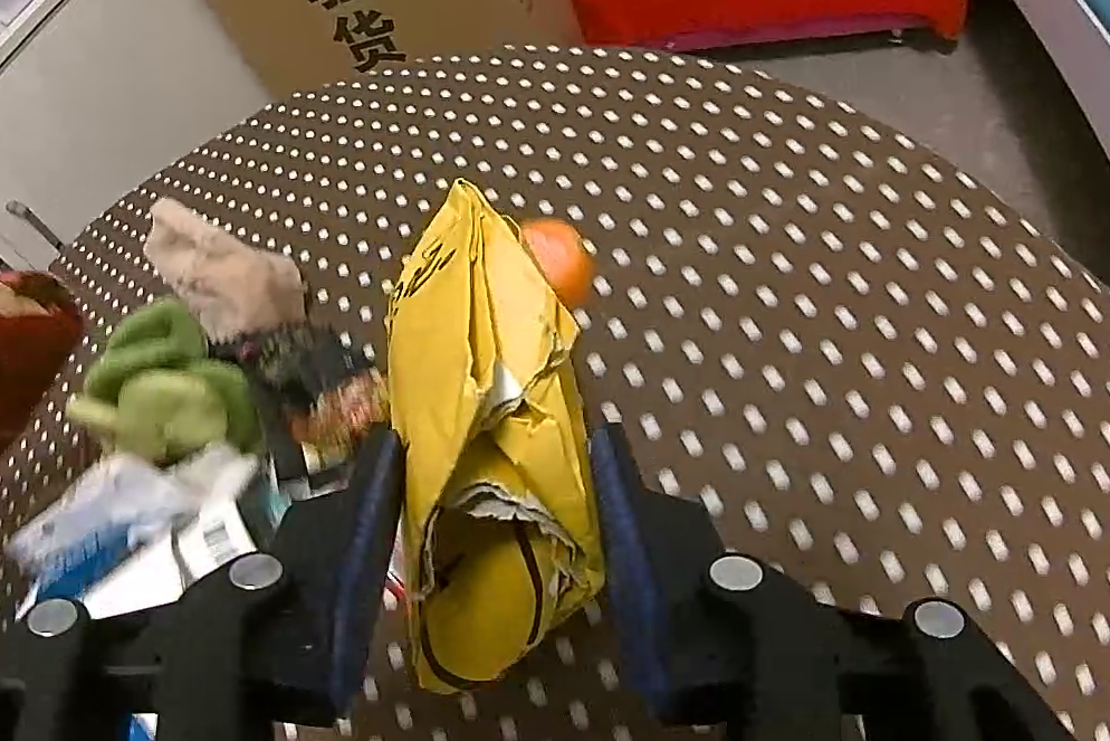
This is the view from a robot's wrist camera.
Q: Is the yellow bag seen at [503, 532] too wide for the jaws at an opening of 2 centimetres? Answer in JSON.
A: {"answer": true}
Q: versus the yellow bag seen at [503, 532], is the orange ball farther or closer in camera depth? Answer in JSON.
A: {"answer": "farther"}
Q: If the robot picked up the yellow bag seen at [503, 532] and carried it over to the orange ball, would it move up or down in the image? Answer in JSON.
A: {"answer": "up"}
